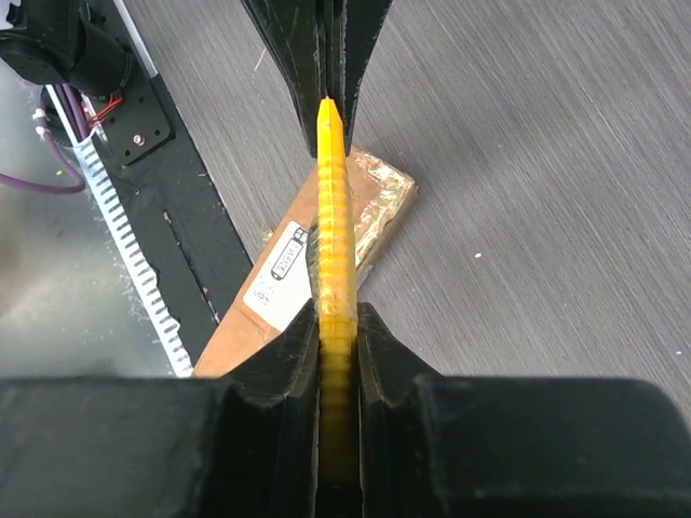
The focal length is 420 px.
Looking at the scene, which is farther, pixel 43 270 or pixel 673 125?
pixel 43 270

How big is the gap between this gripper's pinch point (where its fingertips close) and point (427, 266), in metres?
0.240

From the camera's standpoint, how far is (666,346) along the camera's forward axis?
33.6 centimetres

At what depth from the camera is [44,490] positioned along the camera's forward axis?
0.093ft

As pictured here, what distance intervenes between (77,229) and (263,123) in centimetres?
24.0

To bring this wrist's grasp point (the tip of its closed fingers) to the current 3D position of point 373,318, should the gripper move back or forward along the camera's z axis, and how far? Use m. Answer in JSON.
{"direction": "back", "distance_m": 0.031}

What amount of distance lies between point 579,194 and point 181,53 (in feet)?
1.323

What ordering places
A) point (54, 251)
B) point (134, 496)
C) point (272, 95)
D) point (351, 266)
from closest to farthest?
point (134, 496) < point (351, 266) < point (272, 95) < point (54, 251)

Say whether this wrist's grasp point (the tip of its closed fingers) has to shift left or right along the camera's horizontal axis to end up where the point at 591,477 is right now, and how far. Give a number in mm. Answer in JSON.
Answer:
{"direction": "right", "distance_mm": 20}

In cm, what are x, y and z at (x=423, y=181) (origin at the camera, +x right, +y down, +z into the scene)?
(6.8, -6.8, 37.7)

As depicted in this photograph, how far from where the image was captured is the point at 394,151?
0.383 metres

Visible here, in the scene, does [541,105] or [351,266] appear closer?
[351,266]

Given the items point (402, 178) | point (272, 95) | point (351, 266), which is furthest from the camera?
point (272, 95)

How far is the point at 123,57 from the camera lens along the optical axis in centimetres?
42.2

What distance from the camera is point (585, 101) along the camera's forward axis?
34.8 centimetres

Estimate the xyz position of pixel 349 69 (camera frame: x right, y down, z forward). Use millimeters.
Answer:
(1, -58, 128)

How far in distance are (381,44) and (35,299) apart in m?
0.458

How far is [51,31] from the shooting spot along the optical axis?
1.069ft

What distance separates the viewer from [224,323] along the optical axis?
337 mm

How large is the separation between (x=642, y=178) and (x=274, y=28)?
345 mm

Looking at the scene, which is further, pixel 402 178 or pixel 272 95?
pixel 272 95

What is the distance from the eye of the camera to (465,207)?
37.0 centimetres

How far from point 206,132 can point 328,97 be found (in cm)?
32.7

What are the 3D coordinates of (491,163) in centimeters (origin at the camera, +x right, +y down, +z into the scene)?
(12.5, -8.2, 36.5)

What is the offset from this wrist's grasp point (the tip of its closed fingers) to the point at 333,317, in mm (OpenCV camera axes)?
(-1, -3, -44)

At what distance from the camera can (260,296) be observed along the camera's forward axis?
329 mm

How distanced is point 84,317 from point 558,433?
20.49 inches
